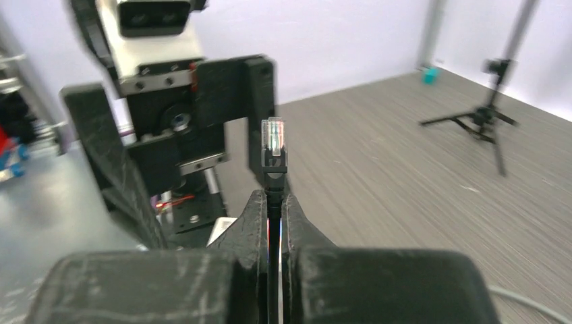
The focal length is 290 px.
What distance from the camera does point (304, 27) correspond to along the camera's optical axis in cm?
73.0

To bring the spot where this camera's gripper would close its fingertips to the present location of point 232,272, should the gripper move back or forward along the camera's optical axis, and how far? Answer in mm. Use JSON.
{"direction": "back", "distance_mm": 113}

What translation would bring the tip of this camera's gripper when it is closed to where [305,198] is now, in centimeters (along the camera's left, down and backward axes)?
(-4.0, 3.4, -32.3)

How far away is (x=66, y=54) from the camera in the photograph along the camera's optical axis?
0.59 m

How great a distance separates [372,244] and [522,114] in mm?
503

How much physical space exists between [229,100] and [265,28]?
21.63 inches

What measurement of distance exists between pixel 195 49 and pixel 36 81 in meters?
0.59

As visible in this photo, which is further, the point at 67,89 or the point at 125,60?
the point at 125,60

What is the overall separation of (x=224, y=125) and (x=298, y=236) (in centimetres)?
18.1

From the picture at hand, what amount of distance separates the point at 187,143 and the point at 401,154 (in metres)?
0.43

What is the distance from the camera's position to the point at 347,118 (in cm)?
65.7

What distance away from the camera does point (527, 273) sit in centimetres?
34.7

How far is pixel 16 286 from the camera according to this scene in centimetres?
37.8

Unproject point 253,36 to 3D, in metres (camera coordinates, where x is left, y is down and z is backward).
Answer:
(0.069, -0.310, -0.699)

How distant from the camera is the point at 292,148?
1.906 feet

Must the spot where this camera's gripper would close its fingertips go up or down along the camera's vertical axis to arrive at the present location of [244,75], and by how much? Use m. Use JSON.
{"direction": "up", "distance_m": 0.086}

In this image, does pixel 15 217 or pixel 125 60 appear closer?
pixel 125 60

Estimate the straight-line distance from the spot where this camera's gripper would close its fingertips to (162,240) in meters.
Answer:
0.08

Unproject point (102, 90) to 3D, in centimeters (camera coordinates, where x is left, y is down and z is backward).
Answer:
(10.2, -4.3, -16.4)

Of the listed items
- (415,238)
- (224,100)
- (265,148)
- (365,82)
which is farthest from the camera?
(365,82)

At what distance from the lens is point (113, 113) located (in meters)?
0.17

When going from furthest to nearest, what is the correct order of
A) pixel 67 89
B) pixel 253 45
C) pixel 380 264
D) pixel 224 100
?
pixel 253 45
pixel 224 100
pixel 67 89
pixel 380 264

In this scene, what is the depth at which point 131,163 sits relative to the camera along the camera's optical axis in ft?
0.58

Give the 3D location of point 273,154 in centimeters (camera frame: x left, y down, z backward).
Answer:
(0.4, -0.5, -13.1)

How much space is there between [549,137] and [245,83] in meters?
0.63

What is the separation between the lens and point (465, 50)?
0.81 m

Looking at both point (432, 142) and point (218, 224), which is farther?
point (432, 142)
